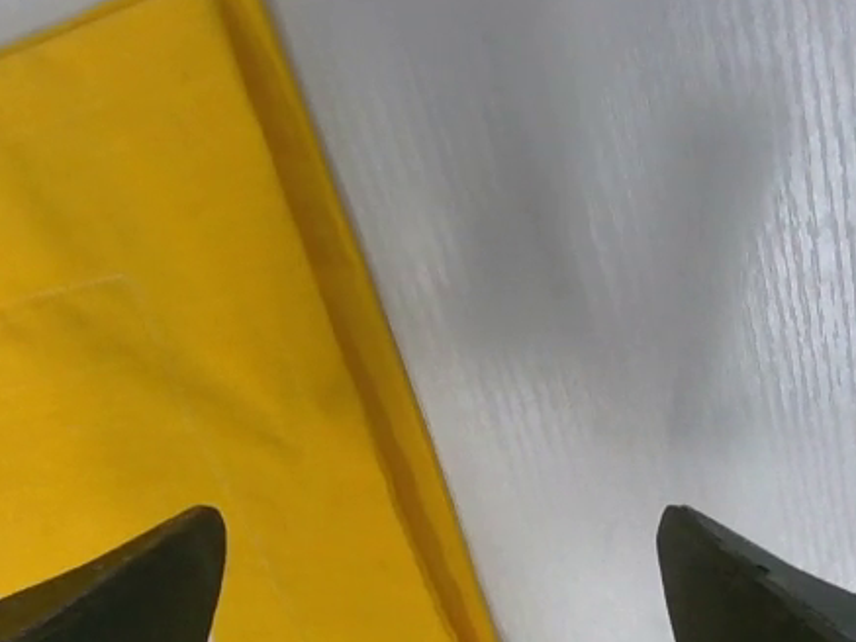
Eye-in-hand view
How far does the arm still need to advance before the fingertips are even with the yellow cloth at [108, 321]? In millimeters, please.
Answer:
44 millimeters
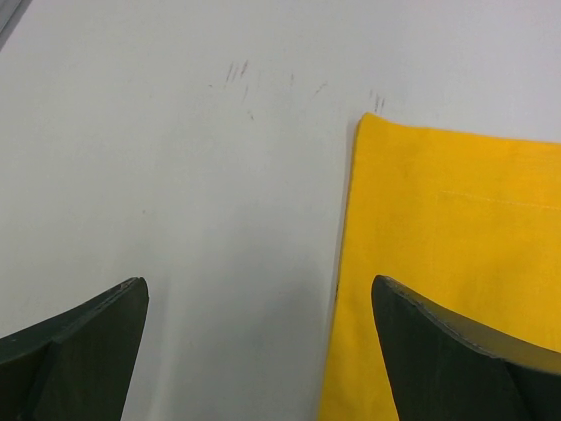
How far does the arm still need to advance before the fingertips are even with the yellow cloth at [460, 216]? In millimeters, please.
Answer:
61 millimeters
